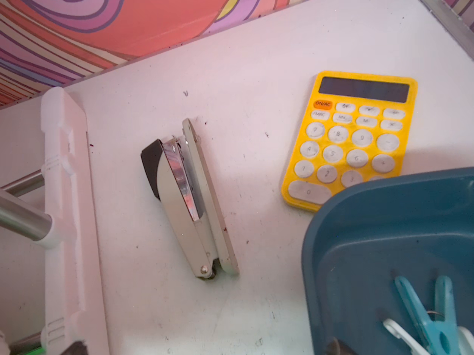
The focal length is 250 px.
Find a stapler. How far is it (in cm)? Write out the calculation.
Location: (173, 160)
Endpoints: (165, 210), (216, 195)
Size in the image = sqrt((216 - 165)^2 + (210 - 195)^2) = 53 px
Actual size: about 5.0 cm
Distance = focal length * actual size / size in the image = 250 * 5.0 / 53 = 23.6 cm
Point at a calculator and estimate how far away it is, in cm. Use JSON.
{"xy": [350, 148], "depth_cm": 22.5}
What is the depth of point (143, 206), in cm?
27.0
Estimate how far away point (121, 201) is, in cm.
28.0
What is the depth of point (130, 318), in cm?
22.7
